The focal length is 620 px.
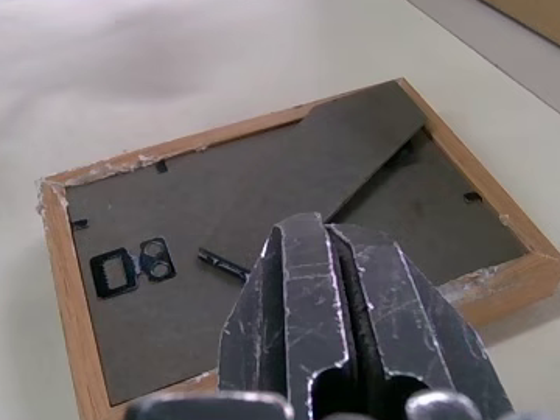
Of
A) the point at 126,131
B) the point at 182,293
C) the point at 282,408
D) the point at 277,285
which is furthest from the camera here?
the point at 126,131

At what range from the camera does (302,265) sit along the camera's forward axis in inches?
2.99

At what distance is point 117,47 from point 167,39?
0.03 m

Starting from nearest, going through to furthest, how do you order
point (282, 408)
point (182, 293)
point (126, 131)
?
point (282, 408) < point (182, 293) < point (126, 131)

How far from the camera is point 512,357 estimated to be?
196 mm

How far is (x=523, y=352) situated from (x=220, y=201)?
115 millimetres

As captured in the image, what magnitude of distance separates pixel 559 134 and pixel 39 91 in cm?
25.0

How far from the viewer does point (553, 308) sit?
209 millimetres

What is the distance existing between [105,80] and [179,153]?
0.309 ft

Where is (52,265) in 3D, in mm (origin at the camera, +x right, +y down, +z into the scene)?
(-78, 19, 209)

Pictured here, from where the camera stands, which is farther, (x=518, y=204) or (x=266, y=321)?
(x=518, y=204)

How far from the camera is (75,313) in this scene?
0.638 feet

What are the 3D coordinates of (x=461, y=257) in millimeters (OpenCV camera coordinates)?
(60, 16, 204)

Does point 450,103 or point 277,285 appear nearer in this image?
point 277,285

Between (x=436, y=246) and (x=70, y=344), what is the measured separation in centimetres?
12.2

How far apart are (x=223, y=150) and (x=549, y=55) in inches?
7.38

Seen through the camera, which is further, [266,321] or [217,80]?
[217,80]

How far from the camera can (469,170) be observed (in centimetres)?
23.7

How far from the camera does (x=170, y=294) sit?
19.5cm

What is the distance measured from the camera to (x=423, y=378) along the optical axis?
2.37 inches

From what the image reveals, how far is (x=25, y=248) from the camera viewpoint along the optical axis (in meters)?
0.23

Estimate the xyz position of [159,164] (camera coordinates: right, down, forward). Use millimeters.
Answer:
(-47, -18, 241)

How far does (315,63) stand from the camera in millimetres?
327
